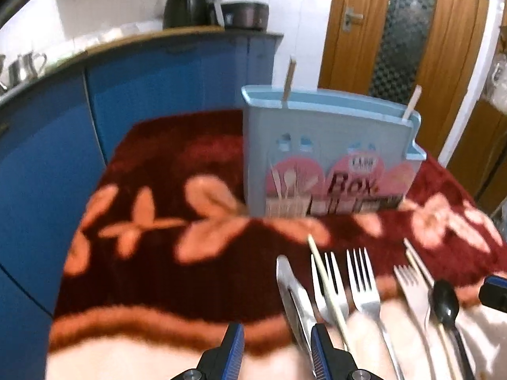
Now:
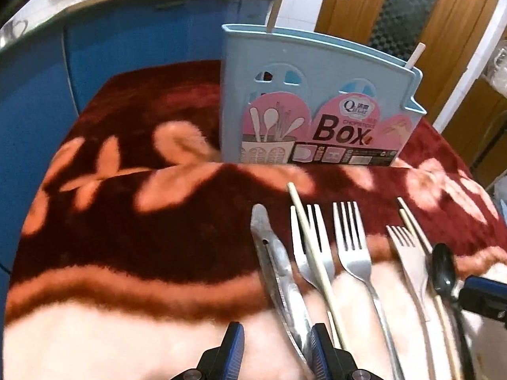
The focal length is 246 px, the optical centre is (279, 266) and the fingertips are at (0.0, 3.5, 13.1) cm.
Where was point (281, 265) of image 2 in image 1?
[303, 307]
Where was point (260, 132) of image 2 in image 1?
[281, 190]
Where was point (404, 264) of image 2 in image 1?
[409, 300]
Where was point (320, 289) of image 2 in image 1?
[337, 326]
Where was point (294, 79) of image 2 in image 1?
[308, 143]
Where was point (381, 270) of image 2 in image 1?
[389, 307]
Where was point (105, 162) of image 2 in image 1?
[141, 212]
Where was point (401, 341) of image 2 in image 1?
[408, 366]
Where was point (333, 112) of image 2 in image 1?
[343, 169]
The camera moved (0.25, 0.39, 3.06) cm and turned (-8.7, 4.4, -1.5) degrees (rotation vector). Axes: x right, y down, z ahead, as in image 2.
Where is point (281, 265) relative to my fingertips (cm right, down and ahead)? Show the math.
In image 1: (303, 307)
Lens distortion: small
With the camera's turn undone = (303, 307) rotated by (8.7, -4.4, 1.5) degrees = (283, 270)
Disparity in y = 270 − 265 = 5 px, too small to triangulate
Depth ≈ 14.4 cm
Right of the camera = (x − centre x) × depth / focal length = (281 − 279) × 14.4 / 246 = 0.1 cm
Down from the camera = (y − centre y) × depth / focal length = (265 − 266) × 14.4 / 246 = -0.1 cm
Offset = (right, down, depth) − fingertips = (0.1, -0.1, 14.4) − (0.0, 3.5, 13.1) = (0.1, -3.6, 1.3) cm
Would the fingertips close on that exact spot? no
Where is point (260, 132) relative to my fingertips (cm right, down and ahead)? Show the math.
In image 1: (281, 190)
Lens distortion: too large to triangulate
Depth ≈ 16.5 cm
Right of the camera ≈ -1.4 cm
Down from the camera ≈ -10.1 cm
Offset = (right, down, depth) − fingertips = (-1.4, -10.1, 16.5) − (0.0, 3.5, 13.1) = (-1.4, -13.6, 3.4) cm
Would the fingertips close on that exact spot? no
